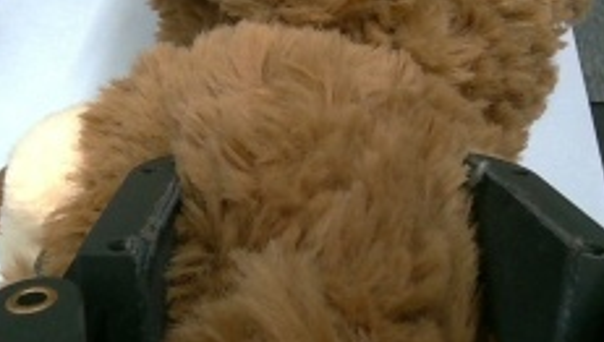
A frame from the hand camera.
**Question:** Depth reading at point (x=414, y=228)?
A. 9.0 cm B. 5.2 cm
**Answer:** A.

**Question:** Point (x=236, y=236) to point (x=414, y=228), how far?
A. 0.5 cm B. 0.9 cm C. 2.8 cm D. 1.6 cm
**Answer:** C.

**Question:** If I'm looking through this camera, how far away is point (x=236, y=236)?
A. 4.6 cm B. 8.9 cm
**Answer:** B.

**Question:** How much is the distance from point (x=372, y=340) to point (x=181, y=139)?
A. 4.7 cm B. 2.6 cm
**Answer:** A.

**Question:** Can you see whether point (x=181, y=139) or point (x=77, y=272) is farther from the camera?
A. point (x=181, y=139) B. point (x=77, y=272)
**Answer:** A.

